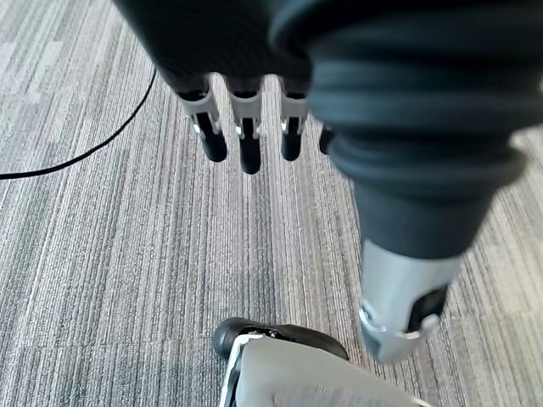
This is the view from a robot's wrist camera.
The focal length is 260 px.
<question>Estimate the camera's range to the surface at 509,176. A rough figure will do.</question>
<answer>5 cm</answer>
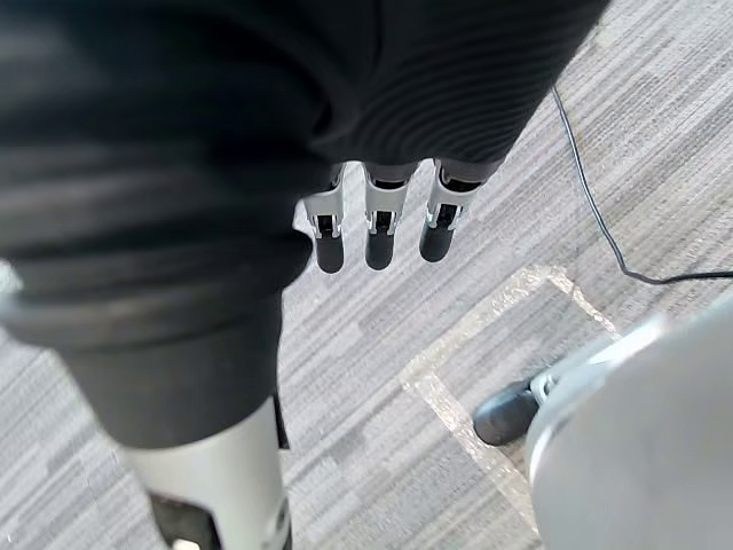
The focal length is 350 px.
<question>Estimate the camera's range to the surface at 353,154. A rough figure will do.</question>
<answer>7 cm</answer>
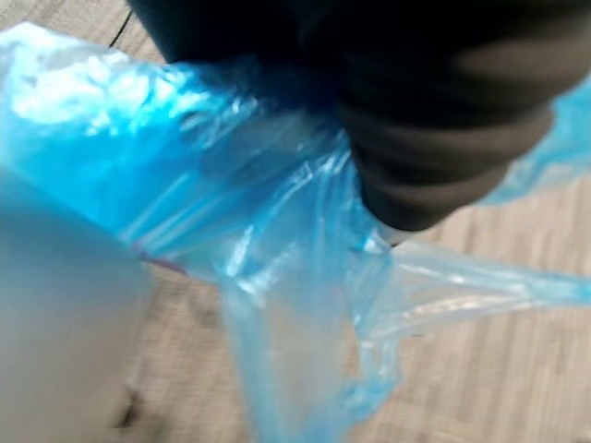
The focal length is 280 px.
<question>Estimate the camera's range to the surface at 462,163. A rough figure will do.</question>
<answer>8 cm</answer>
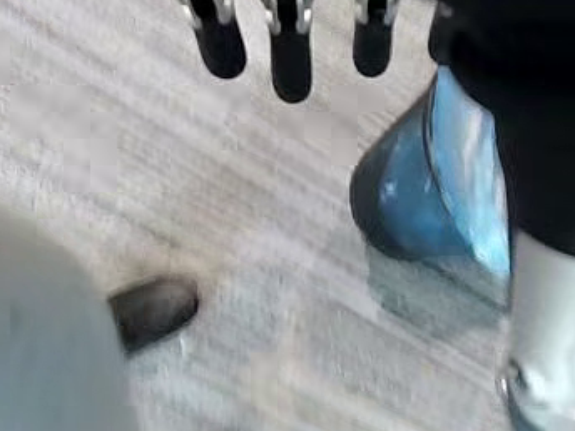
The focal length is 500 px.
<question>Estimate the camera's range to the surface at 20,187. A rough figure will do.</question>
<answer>57 cm</answer>
